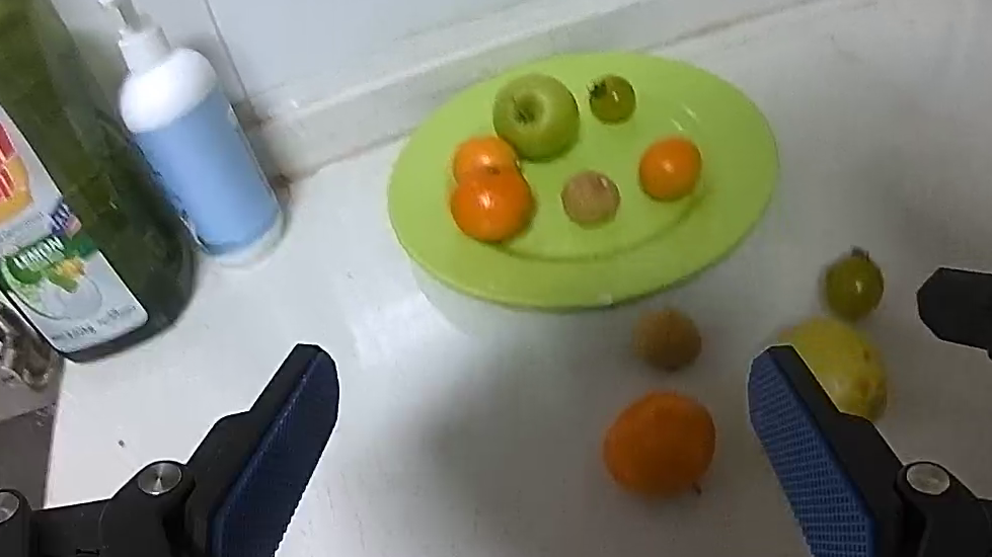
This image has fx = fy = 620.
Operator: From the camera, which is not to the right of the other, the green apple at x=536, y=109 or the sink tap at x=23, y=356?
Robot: the sink tap
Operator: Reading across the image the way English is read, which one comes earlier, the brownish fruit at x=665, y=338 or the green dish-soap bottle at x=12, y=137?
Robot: the green dish-soap bottle
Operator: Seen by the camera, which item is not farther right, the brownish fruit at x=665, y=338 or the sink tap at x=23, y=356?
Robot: the sink tap
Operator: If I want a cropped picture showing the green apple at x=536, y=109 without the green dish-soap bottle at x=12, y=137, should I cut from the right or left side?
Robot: left
